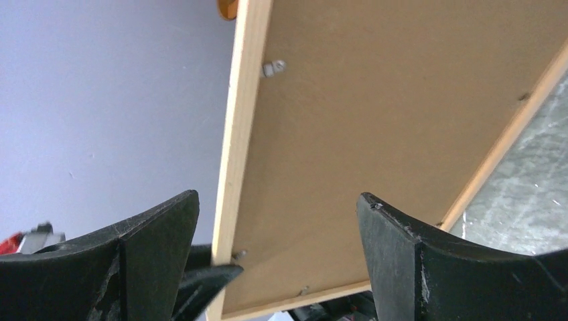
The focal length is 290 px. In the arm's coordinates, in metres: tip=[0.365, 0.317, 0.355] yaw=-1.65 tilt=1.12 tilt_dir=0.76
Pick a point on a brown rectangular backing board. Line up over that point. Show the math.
Brown rectangular backing board: pixel (387, 108)
Going straight down, the gripper lands at: (534, 139)
Error right in the image: about -0.052 m
Error up in the image: about 0.038 m
Image right, in the arm's axes = (cos(yaw), sin(yaw)) = (cos(-1.65), sin(-1.65)) = (-0.079, -0.997)
Image up, in the arm's axes = (-sin(yaw), cos(yaw)) = (0.997, -0.079)
Move = error right * image right + error up * image up = -0.052 * (-0.079, -0.997) + 0.038 * (0.997, -0.079) = (0.042, 0.049) m
Goal = tip + move = (0.365, 0.317) + (0.042, 0.049) = (0.407, 0.366) m
Length of the move = sqrt(0.042^2 + 0.049^2) = 0.065 m
Lined up to begin with (within 0.02 m)? 0.065 >= 0.02, so no
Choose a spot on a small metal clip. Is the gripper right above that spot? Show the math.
Small metal clip: pixel (274, 67)
Going straight down, the gripper lands at: (534, 139)
Error right in the image: about -0.062 m
Error up in the image: about 0.069 m
Image right, in the arm's axes = (cos(yaw), sin(yaw)) = (cos(-1.65), sin(-1.65)) = (-0.079, -0.997)
Image up, in the arm's axes = (-sin(yaw), cos(yaw)) = (0.997, -0.079)
Move = error right * image right + error up * image up = -0.062 * (-0.079, -0.997) + 0.069 * (0.997, -0.079) = (0.074, 0.056) m
Goal = tip + move = (0.365, 0.317) + (0.074, 0.056) = (0.439, 0.373) m
Length of the move = sqrt(0.074^2 + 0.056^2) = 0.093 m
Lined up (within 0.02 m)? 0.093 >= 0.02, so no
